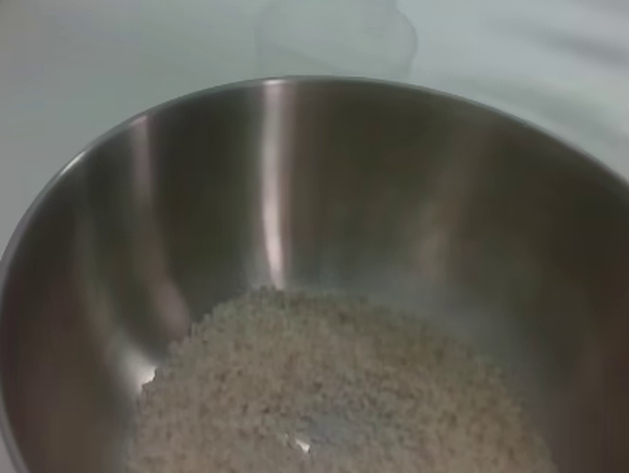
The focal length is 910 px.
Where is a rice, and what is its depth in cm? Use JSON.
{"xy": [343, 421], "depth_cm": 33.4}
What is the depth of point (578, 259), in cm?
33.1
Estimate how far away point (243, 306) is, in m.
0.368
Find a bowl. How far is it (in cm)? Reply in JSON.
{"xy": [268, 180], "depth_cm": 36.8}
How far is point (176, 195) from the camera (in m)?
0.348
